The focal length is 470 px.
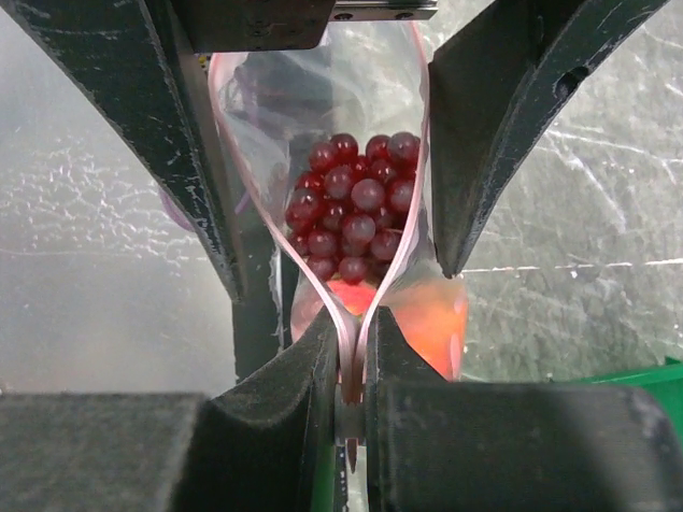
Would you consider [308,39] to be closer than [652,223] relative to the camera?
Yes

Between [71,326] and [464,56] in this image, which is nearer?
[464,56]

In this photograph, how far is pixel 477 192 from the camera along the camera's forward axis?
0.441ft

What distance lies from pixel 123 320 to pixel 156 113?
50.4 centimetres

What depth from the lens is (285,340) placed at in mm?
518

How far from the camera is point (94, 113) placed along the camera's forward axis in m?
0.552

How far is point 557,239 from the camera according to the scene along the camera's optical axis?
487 millimetres

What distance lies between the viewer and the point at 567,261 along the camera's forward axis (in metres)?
0.486

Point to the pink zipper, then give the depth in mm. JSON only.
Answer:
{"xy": [333, 313], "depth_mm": 129}

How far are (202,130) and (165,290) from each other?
46.8 centimetres

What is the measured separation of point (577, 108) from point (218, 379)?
49.3cm

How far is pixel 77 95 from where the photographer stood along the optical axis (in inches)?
21.84

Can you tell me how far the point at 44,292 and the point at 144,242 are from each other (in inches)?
5.18

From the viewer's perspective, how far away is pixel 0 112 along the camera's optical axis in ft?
1.864

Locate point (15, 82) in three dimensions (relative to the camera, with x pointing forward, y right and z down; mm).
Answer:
(566, -376, -201)

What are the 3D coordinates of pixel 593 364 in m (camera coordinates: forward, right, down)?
(0.480, 0.271, 0.116)

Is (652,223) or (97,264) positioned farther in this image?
(97,264)

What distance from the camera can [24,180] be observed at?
0.562m
